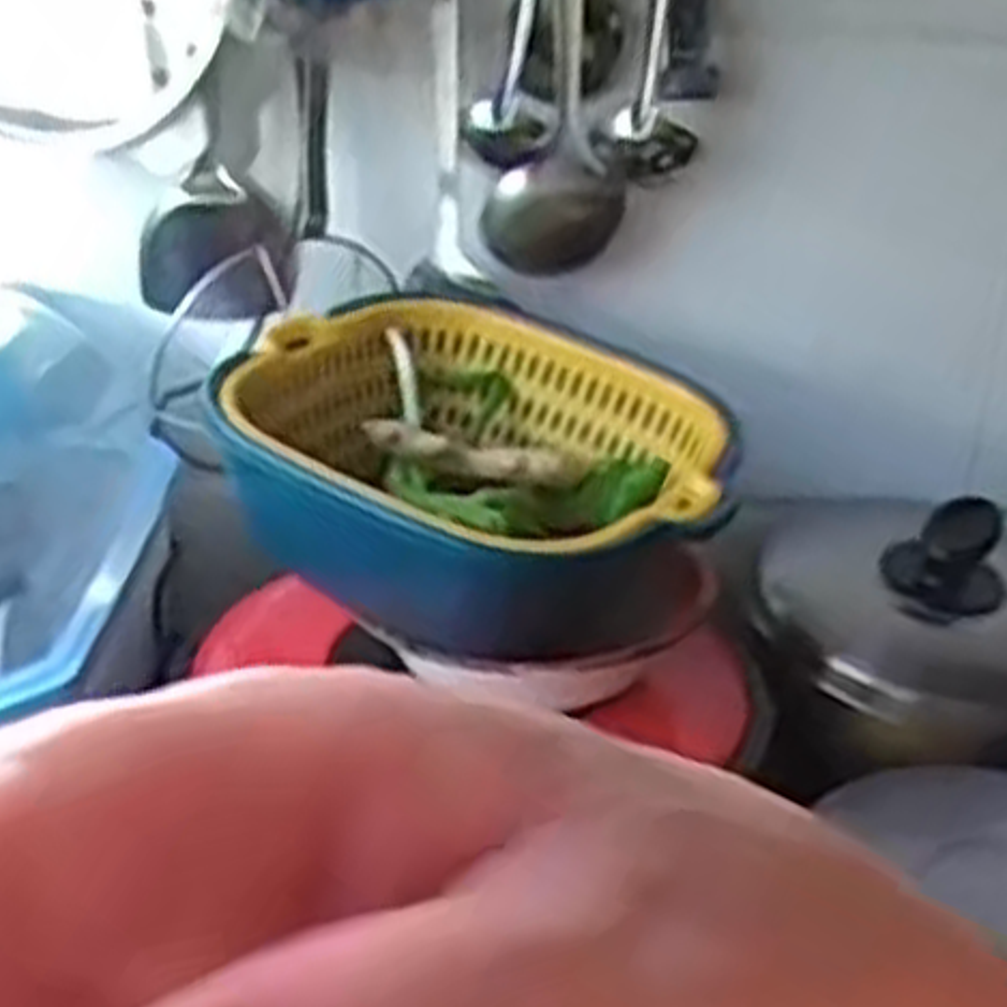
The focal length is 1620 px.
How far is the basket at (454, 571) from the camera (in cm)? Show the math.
Opposite edges: (208, 392), (679, 571)
Actual span ≈ 27.2 cm
Span in the image = √((679 - 208)² + (571 - 392)²) = 504 px
Depth = focal length × actual span / span in the image = 1620 × 27.2 / 504 = 87.4 cm
